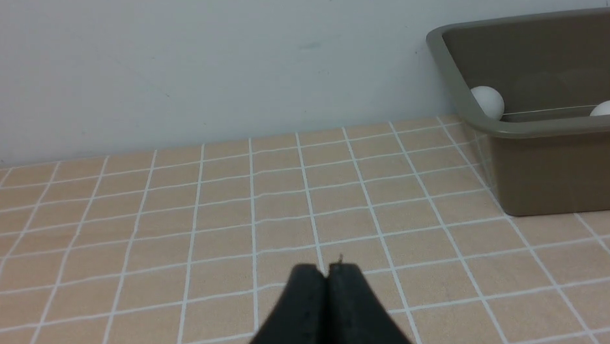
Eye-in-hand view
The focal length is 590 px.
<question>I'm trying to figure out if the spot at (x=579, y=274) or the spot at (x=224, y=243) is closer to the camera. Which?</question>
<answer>spot at (x=579, y=274)</answer>
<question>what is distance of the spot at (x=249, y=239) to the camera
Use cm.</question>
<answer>43.5</answer>
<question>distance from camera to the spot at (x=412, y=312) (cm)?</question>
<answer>35.6</answer>
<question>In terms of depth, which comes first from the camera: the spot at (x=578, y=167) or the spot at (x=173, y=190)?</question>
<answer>spot at (x=578, y=167)</answer>
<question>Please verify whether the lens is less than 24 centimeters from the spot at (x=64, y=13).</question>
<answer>No.</answer>
